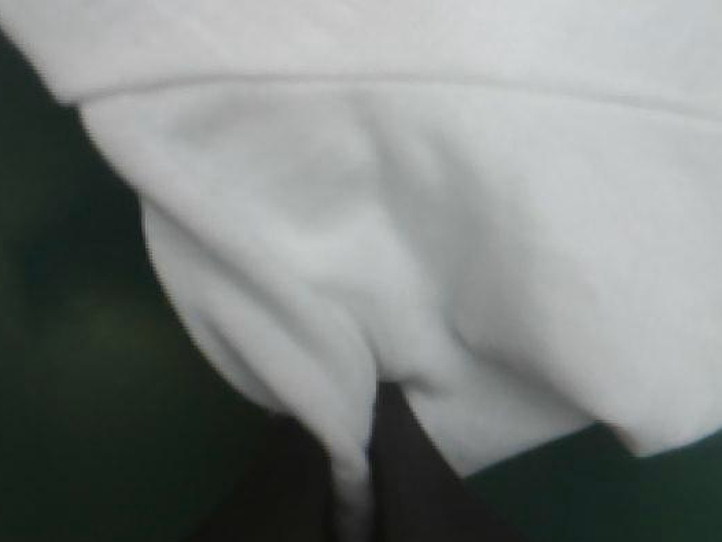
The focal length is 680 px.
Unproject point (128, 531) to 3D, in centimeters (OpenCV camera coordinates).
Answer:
(-4.0, 4.5, 11.8)

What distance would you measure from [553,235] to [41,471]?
0.090 meters

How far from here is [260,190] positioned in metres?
0.098

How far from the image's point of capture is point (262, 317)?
10.0 centimetres

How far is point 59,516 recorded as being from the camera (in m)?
0.116

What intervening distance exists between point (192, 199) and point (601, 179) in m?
0.060

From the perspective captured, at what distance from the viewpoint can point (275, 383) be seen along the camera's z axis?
0.326ft

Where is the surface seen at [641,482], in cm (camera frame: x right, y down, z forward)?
(4.8, 3.6, 12.0)

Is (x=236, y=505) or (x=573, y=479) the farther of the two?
(x=573, y=479)

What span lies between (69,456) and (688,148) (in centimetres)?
10.7

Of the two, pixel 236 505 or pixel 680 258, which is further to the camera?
pixel 680 258

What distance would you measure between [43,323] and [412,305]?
0.056 metres

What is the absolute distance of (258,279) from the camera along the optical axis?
99 millimetres

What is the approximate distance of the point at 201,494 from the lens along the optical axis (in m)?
0.116

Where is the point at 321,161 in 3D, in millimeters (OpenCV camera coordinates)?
(-6, -16, 99)

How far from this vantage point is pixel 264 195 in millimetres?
99

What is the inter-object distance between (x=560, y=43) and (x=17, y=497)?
0.112 meters

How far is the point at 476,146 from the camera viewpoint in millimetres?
98

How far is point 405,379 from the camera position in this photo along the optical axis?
0.109 m

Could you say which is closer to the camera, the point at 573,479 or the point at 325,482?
the point at 325,482

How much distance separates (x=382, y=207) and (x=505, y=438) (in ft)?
0.143
